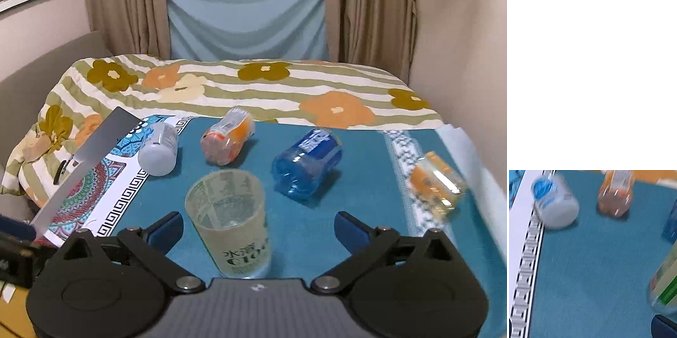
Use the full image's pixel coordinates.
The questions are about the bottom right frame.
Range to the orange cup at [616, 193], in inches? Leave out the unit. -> 12.9
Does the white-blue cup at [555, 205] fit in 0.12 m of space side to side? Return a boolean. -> true
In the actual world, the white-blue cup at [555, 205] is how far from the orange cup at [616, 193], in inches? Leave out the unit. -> 4.0
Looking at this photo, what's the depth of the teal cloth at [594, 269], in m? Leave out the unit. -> 0.312
